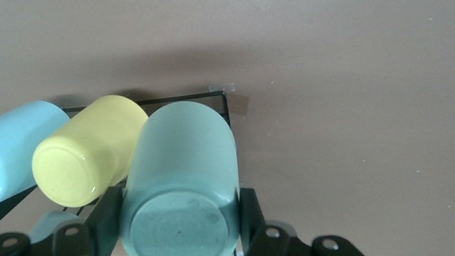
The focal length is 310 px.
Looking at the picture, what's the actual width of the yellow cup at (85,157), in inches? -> 2.3 in
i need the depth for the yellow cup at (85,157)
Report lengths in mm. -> 210 mm
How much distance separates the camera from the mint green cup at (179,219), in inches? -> 5.1 in
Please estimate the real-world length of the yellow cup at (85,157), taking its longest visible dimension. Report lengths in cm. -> 10.0 cm
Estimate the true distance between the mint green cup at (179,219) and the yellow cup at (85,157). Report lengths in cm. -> 10.7 cm
